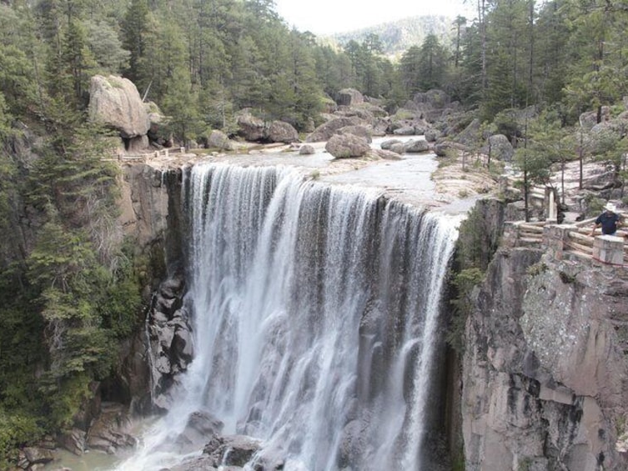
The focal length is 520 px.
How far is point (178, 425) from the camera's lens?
80.6 ft

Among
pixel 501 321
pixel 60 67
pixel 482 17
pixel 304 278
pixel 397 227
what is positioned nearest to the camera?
pixel 501 321

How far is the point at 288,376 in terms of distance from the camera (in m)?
22.9

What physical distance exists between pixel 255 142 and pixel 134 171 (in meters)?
16.9

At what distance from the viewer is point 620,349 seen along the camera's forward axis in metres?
10.8

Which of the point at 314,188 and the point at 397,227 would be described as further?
the point at 314,188

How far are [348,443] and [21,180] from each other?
19816 mm

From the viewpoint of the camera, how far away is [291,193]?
82.1 feet

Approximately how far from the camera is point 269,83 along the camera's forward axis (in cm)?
4813

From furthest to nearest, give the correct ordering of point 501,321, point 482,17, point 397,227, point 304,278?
1. point 482,17
2. point 304,278
3. point 397,227
4. point 501,321

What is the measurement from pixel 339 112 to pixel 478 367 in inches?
1924

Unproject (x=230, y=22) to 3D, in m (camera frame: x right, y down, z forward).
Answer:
(-10.02, -25.64, 62.68)

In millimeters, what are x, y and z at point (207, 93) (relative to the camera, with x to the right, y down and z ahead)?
(-8870, -11776, 43326)

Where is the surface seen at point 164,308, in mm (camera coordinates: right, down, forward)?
(-7971, 3918, 27807)

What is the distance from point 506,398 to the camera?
46.7 feet

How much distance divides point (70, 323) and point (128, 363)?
3541mm

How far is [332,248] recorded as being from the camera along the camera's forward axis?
2239cm

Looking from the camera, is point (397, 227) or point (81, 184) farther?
point (81, 184)

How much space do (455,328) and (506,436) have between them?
353 cm

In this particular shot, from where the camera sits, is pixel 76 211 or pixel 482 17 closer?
pixel 76 211

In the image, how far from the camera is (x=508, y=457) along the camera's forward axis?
1431 cm

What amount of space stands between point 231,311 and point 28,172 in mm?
12172

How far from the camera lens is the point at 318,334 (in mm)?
22647
